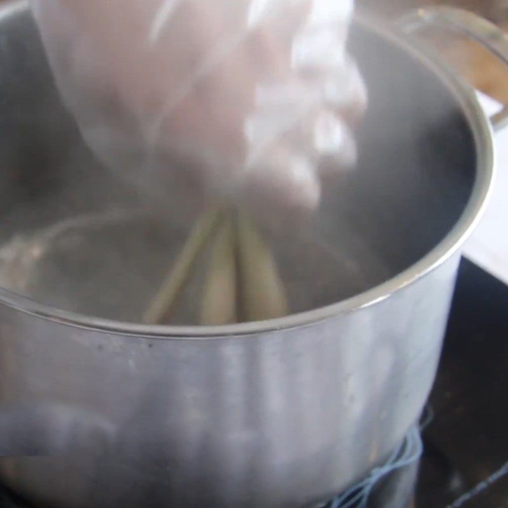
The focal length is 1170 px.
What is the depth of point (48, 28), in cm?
54.1
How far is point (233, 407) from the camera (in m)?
0.471
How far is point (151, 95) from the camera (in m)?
0.531
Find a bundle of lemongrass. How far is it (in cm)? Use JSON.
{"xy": [225, 274], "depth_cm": 58.2}
